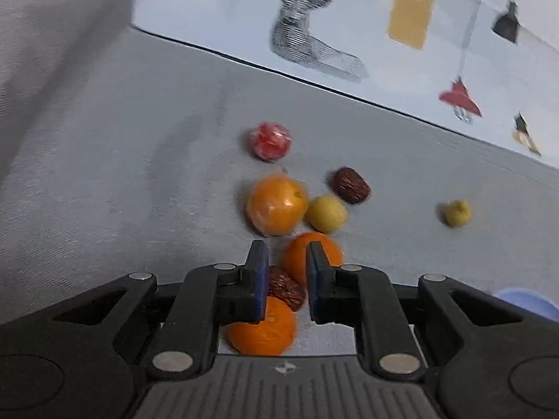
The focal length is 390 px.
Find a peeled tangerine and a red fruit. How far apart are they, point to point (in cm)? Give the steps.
Peeled tangerine: at (278, 201), depth ≈ 24.0 cm
Red fruit: at (269, 140), depth ≈ 28.8 cm
Gap in the image plane ≈ 4.1 cm
Depth gap = 28.8 − 24.0 = 4.8 cm
Total distance = √(gap in the image plane² + depth gap²) = √(4.1² + 4.8²) = 6.3 cm
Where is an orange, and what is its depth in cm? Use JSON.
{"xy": [269, 337], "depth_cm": 18.4}
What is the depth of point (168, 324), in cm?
7.3
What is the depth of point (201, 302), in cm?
8.5
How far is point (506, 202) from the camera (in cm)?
39.5
